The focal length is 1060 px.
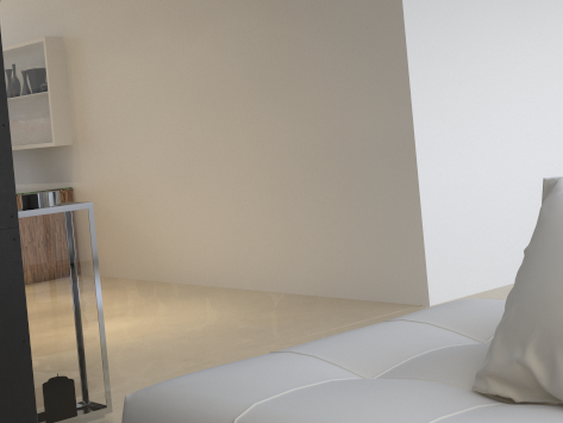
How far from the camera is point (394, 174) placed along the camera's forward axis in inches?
243

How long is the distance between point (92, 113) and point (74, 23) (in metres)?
0.78

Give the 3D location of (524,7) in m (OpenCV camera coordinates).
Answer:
(1.56, -1.31, 6.70)

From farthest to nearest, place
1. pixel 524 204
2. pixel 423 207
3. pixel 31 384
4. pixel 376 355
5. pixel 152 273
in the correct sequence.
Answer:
pixel 152 273 → pixel 524 204 → pixel 423 207 → pixel 31 384 → pixel 376 355

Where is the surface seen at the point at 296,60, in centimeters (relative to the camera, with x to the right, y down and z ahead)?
(10, -97, 671)

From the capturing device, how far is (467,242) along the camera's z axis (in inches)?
249

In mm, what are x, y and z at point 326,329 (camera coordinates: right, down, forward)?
(243, 628, 5706)

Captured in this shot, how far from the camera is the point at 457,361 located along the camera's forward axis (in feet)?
8.59

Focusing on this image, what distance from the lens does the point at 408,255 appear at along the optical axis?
6173 mm

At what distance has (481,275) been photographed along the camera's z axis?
6.40 metres

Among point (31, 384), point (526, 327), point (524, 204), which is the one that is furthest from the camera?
point (524, 204)

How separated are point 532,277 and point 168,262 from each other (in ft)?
19.8

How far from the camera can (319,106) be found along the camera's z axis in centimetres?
660

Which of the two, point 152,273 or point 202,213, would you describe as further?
point 152,273

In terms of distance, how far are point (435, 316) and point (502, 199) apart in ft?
11.4

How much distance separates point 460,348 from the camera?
2757 millimetres

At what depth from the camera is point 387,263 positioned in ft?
20.7

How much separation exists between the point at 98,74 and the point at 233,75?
5.85ft

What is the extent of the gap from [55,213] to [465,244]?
9.62 feet

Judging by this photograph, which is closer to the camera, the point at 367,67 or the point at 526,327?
the point at 526,327

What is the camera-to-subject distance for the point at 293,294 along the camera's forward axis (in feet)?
22.9

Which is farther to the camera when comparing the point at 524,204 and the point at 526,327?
the point at 524,204

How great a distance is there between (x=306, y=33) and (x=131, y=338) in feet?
7.14
